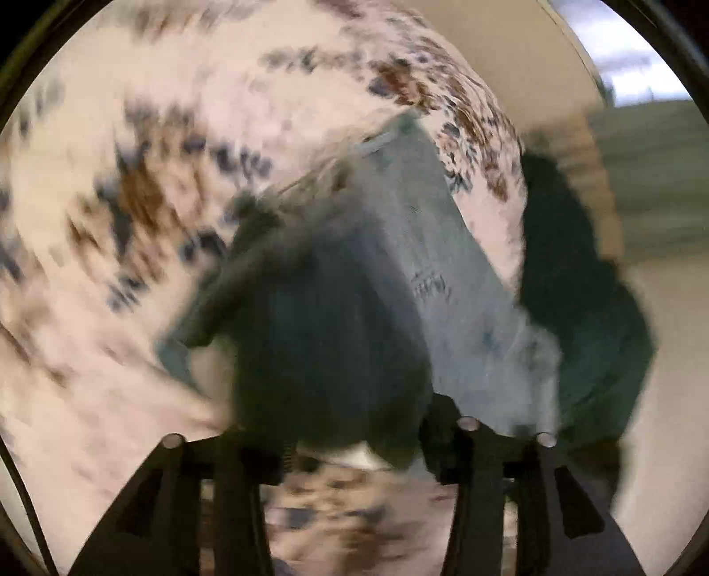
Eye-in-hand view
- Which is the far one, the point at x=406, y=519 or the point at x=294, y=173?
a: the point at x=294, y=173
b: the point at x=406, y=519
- b: the point at x=406, y=519
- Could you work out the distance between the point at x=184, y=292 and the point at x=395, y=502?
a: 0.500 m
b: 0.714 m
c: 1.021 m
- a: 0.500 m
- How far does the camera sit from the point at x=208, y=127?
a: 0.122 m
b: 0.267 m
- b: 0.267 m
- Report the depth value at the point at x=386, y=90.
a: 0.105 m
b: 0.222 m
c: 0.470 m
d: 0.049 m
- c: 0.470 m
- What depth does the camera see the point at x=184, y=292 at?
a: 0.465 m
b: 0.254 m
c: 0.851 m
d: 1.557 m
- b: 0.254 m
